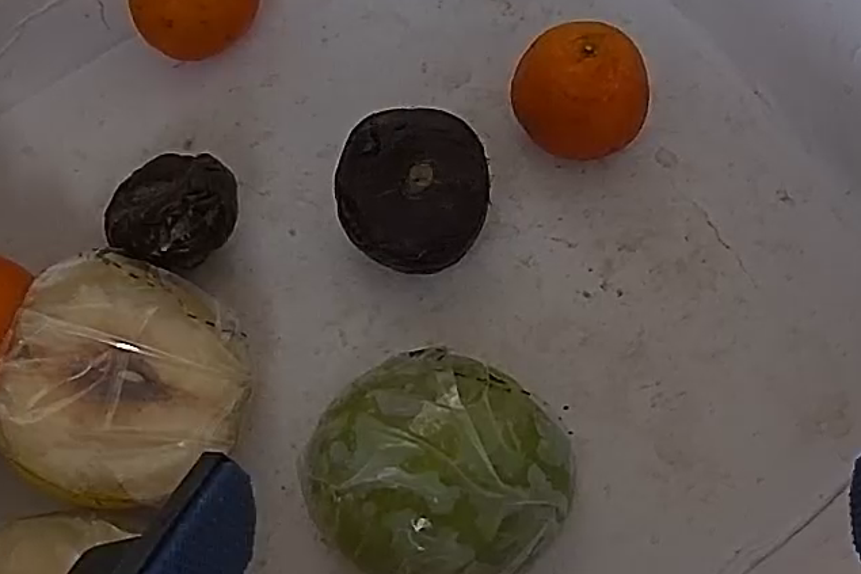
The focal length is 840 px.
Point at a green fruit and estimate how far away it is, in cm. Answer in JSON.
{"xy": [431, 470], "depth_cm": 16.5}
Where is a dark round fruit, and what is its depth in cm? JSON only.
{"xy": [410, 182], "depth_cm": 20.7}
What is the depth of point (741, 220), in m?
0.235
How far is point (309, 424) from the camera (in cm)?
20.1
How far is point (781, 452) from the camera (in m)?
0.206
